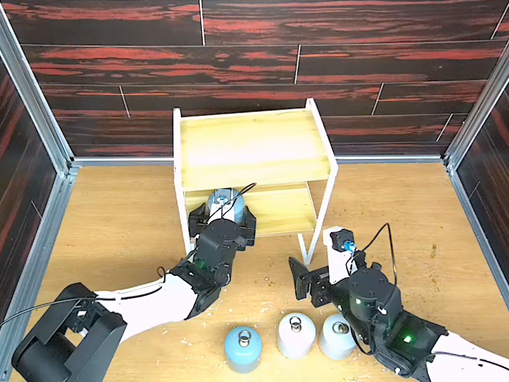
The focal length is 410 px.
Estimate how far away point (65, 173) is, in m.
1.243
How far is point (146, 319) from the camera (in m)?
0.555
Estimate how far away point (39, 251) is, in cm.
108.5
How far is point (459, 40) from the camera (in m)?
0.955
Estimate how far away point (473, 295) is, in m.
0.960
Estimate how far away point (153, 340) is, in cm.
89.0
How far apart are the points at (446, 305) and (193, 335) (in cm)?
58.8
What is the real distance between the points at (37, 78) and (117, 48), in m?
0.243
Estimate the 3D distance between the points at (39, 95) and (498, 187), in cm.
122.3
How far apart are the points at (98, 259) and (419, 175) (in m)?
0.938
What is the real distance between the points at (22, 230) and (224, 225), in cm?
63.7
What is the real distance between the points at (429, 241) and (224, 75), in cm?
67.7
